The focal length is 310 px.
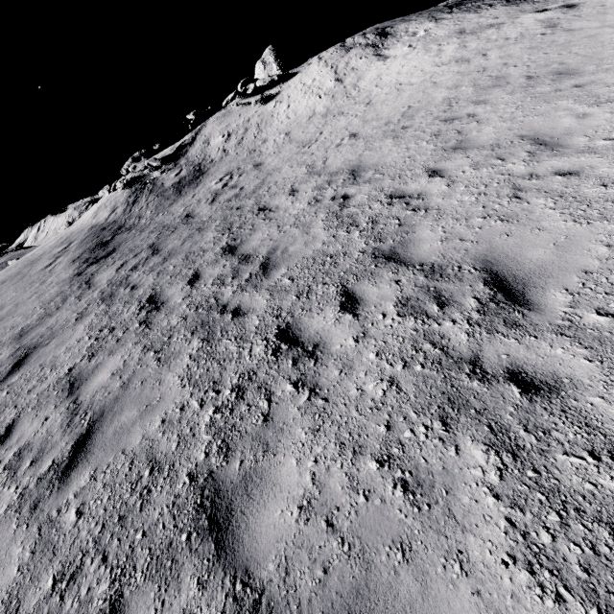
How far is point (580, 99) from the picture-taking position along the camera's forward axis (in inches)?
258

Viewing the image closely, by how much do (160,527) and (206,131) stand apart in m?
22.0

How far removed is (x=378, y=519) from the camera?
7.88 ft

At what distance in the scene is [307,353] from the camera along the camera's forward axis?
4.02 m

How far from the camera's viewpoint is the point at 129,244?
11.4m

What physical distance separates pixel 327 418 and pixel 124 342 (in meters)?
4.59

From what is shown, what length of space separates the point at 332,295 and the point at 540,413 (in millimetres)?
2909

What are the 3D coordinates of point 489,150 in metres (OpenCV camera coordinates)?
(3.85, -3.31, 6.47)

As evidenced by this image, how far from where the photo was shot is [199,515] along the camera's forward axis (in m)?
2.89

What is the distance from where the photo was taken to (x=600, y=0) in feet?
36.4

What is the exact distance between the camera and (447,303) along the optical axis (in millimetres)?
3840

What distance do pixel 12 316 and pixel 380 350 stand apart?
11293 mm

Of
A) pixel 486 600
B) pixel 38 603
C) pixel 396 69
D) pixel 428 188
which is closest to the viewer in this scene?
pixel 486 600

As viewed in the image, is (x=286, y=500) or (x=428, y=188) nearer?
(x=286, y=500)

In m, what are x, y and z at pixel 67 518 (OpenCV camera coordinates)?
(-2.59, 2.29, 3.33)

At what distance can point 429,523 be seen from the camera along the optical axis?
89.8 inches

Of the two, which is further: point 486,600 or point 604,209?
point 604,209

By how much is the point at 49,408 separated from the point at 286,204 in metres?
6.85

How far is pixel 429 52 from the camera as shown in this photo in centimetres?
1482

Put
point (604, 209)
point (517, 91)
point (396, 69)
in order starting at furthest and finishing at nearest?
1. point (396, 69)
2. point (517, 91)
3. point (604, 209)

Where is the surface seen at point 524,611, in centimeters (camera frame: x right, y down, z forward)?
(129, 181, 182)

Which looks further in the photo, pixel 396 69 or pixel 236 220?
pixel 396 69

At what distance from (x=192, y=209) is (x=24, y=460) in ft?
32.2
